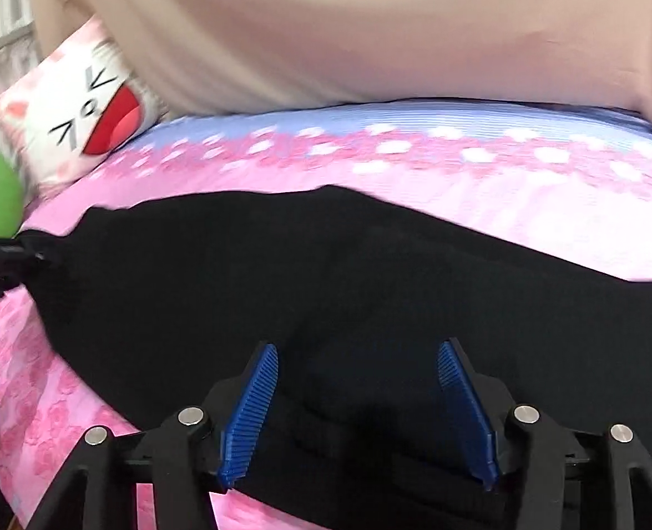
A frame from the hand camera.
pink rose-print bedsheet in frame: Yep.
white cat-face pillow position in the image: (85, 117)
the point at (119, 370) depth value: 21.9 centimeters.
